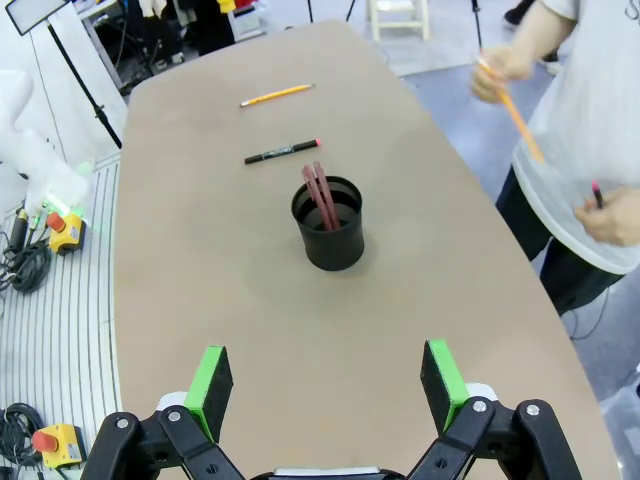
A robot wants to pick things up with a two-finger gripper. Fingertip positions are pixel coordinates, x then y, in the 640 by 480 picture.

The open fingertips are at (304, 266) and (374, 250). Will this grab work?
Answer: No

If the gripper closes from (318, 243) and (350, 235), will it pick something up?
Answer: No

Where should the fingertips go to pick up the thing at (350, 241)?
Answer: [[300, 247], [368, 231]]

